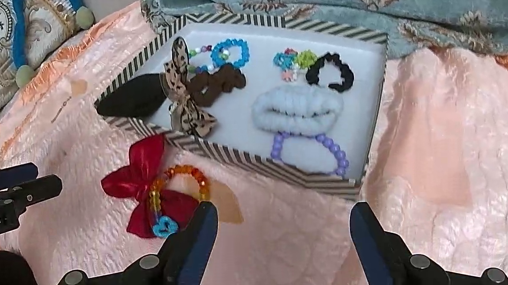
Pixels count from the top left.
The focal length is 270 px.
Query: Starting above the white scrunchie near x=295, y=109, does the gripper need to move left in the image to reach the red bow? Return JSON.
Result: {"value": "yes"}
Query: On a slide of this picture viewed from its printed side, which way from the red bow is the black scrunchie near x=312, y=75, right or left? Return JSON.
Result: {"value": "right"}
